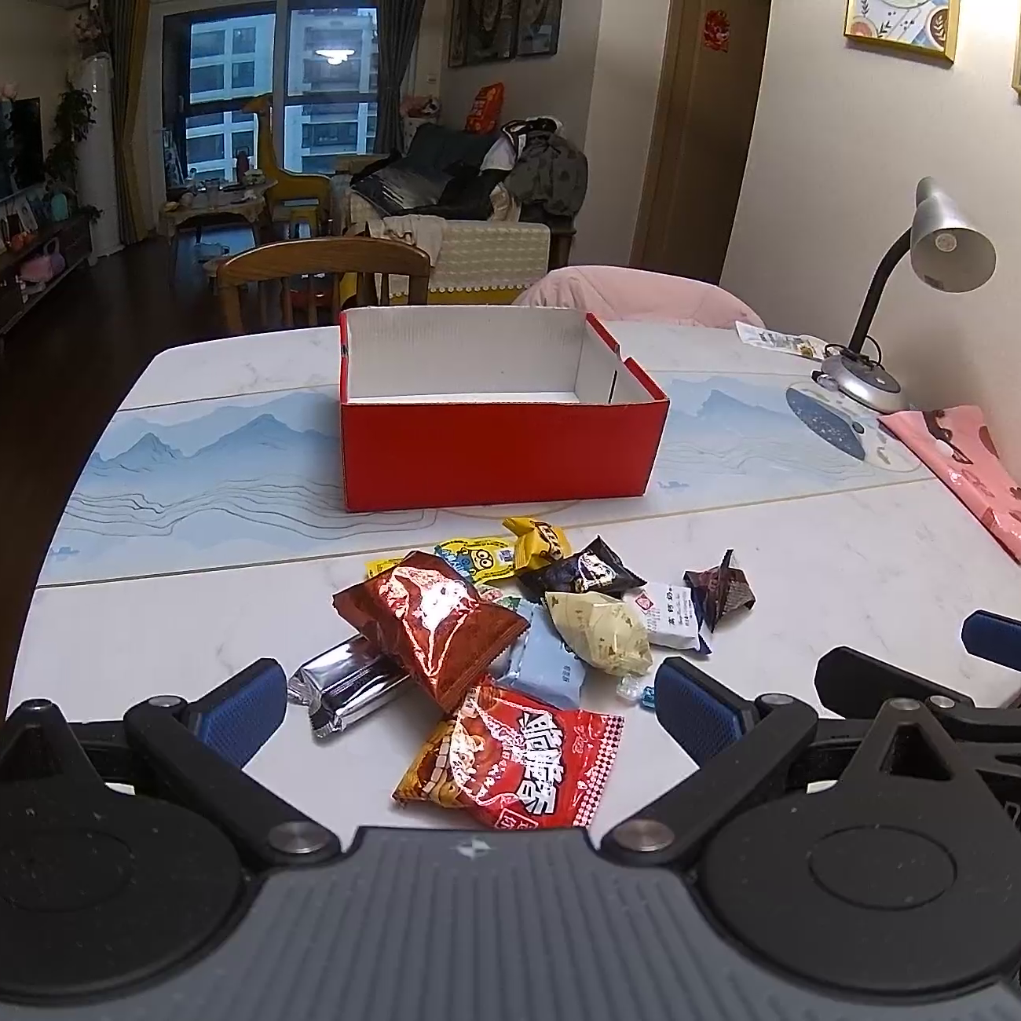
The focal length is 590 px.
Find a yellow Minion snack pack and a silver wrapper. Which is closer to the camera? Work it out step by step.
Yellow Minion snack pack: pixel (541, 543), depth ≈ 45.0 cm
Silver wrapper: pixel (341, 686), depth ≈ 34.1 cm
Depths: 34.1 < 45.0
Closer to the camera: silver wrapper
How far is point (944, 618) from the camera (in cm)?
44.7
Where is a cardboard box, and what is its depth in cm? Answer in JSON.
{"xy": [462, 405], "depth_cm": 44.4}
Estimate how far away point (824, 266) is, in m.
1.044
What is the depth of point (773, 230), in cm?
116.6
